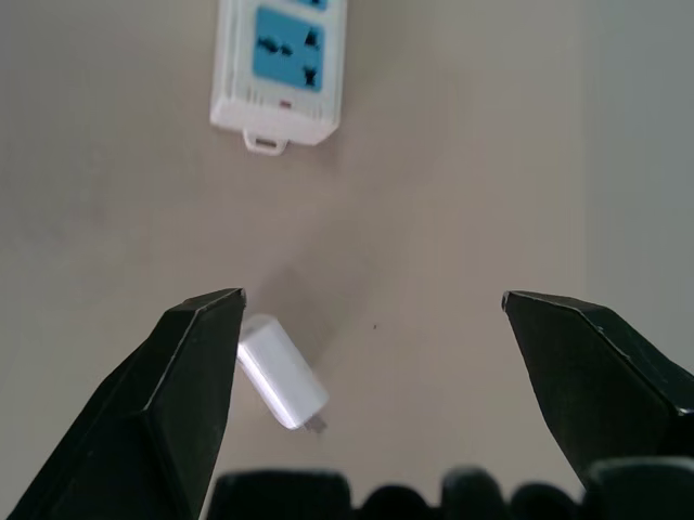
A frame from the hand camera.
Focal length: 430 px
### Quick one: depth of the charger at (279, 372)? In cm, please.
18.3

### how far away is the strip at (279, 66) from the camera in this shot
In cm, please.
18.2

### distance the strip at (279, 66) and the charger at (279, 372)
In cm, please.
13.0

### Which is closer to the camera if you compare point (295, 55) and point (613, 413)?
point (613, 413)

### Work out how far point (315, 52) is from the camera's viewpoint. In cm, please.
19.0

